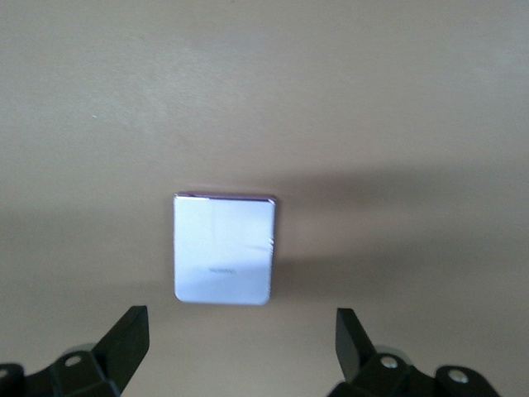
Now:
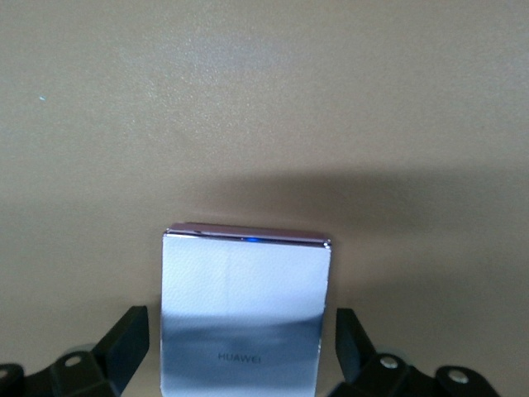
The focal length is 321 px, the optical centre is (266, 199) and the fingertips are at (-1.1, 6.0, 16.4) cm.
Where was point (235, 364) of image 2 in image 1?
[221, 277]
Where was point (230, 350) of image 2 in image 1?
[217, 267]
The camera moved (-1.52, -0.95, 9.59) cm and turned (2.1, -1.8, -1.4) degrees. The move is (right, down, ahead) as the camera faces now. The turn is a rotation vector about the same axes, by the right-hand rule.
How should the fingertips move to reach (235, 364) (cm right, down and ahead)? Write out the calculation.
In image 1: (221, 277)
Lens distortion: small
Without the rotation = (221, 277) rotated by (-2.1, 1.8, 1.4) degrees = (229, 288)
Disparity in y = 288 - 364 = -76 px
Pixels from centre = 288 - 199 = 89 px
Depth = (focal length * move down - pixels from centre * move ahead) / disparity = (321 * (-0.95) - 89 * 9.59) / (-76) = (-304.95 - 853.51) / (-76) = -1158.46 / (-76) = 15.2 cm
Right of the camera = (x - centre x) * depth / focal length = (235 - 266) * 15.2 / 321 = -1.5 cm
Down from the camera = (y - centre y) * depth / focal length = (364 - 199) * 15.2 / 321 = 7.8 cm
Offset = (right, down, depth) - fingertips = (-1.5, 7.8, 15.2) - (-1.1, 6.0, 16.4) = (-0.4, 1.8, -1.2) cm
Would the fingertips close on that exact spot? maybe
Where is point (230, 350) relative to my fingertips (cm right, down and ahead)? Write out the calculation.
In image 1: (217, 267)
Lens distortion: small
Without the rotation = (217, 267) rotated by (-2.1, 1.8, 1.4) degrees = (225, 278)
Disparity in y = 278 - 350 = -72 px
Pixels from centre = 278 - 199 = 79 px
Depth = (focal length * move down - pixels from centre * move ahead) / disparity = (321 * (-0.95) - 79 * 9.59) / (-72) = (-304.95 - 757.61) / (-72) = -1062.56 / (-72) = 14.8 cm
Right of the camera = (x - centre x) * depth / focal length = (230 - 266) * 14.8 / 321 = -1.7 cm
Down from the camera = (y - centre y) * depth / focal length = (350 - 199) * 14.8 / 321 = 7.0 cm
Offset = (right, down, depth) - fingertips = (-1.7, 7.0, 14.8) - (-1.1, 6.0, 16.4) = (-0.6, 1.0, -1.6) cm
Would the fingertips close on that exact spot? yes
